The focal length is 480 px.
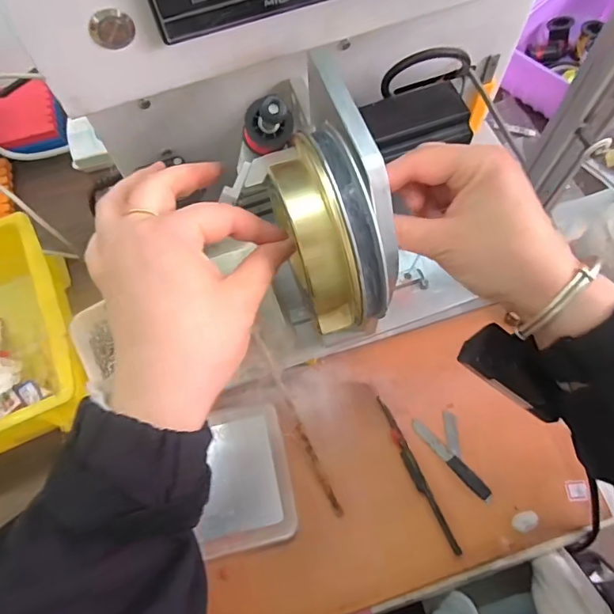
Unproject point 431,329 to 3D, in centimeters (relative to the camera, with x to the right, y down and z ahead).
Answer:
(11.2, 2.0, 42.8)

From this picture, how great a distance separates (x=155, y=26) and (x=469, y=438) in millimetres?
360

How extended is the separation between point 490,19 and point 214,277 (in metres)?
0.323

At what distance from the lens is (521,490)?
14.79 inches

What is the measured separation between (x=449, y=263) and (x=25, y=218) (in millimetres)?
350

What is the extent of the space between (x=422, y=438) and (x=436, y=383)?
4.9 cm

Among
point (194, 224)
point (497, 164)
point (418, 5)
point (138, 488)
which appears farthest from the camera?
point (418, 5)

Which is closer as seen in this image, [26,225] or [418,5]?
[418,5]

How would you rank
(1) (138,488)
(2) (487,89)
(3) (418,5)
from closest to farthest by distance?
(1) (138,488)
(3) (418,5)
(2) (487,89)

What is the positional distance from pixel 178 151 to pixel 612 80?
0.992 ft

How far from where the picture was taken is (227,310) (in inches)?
9.24

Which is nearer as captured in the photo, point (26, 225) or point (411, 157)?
point (411, 157)

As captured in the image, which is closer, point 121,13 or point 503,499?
point 121,13

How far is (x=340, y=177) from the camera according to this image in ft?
0.801

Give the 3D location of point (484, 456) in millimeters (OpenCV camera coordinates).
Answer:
(144, 121, 385)

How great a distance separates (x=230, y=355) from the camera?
0.231 m

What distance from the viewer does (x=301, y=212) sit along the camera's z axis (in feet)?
0.832

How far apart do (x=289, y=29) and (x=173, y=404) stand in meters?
0.236

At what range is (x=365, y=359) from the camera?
1.384 ft

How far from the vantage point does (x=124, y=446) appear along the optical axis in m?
0.202

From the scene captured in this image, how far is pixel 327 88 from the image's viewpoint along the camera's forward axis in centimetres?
26.2

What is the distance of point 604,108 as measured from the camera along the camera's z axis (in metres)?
0.314

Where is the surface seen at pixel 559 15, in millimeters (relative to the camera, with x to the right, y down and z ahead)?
(275, -317, 517)
